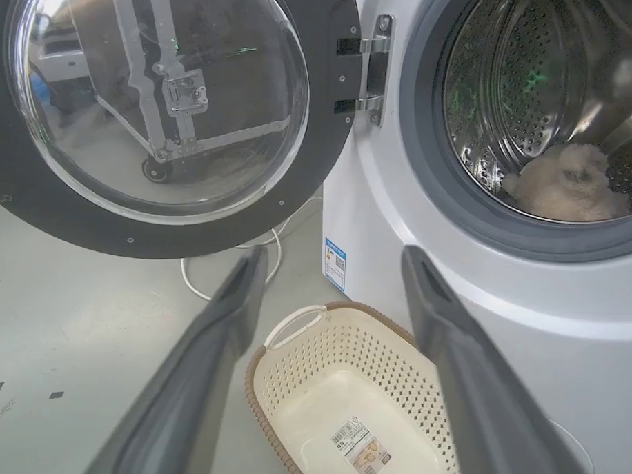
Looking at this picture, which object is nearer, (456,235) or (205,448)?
(205,448)

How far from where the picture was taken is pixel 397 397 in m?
0.558

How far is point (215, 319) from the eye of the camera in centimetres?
8.3

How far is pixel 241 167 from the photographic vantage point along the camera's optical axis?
388 millimetres

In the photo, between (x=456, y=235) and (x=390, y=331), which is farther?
(x=390, y=331)

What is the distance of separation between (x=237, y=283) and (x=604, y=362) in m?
0.421

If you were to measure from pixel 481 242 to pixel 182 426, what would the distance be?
0.445 m

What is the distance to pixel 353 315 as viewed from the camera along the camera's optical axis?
560 mm

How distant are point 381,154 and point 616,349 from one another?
37.3 cm

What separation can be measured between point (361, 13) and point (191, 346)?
49.7cm

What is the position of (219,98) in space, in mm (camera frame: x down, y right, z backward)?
(-140, -98, -341)

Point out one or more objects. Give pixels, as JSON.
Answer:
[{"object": "white cable", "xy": [277, 242]}]

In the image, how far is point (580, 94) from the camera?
22.92 inches

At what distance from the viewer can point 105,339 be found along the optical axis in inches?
27.30

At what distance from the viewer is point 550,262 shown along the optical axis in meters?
0.370

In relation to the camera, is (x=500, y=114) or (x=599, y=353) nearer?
(x=599, y=353)

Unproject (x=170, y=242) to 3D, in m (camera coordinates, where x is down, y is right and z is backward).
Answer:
(0.008, -0.202, -0.473)

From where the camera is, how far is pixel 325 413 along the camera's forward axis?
56.1cm
